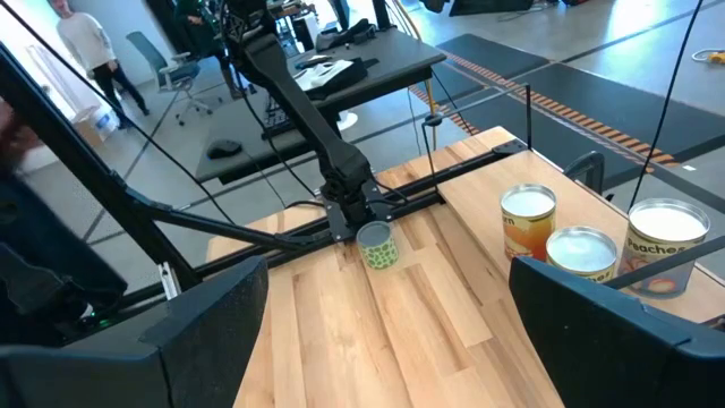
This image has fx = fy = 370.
the green dotted can at (376, 244) width (millimeters): 58
spatial distance the carried can at (580, 248) to the green dotted can at (376, 244) (millimeters): 313
the green dotted can at (376, 244) actual length (millimeters): 82
